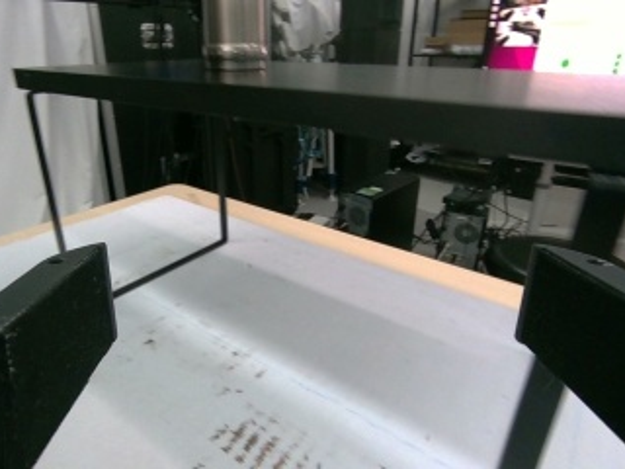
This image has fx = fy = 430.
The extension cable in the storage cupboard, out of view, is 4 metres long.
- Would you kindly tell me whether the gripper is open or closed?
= The gripper is open.
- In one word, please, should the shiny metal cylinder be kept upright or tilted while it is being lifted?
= Upright
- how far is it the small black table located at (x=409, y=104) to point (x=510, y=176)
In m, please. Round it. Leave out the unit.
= 2.6
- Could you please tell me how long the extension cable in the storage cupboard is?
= 4 metres
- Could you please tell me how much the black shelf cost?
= The photo can't show that.
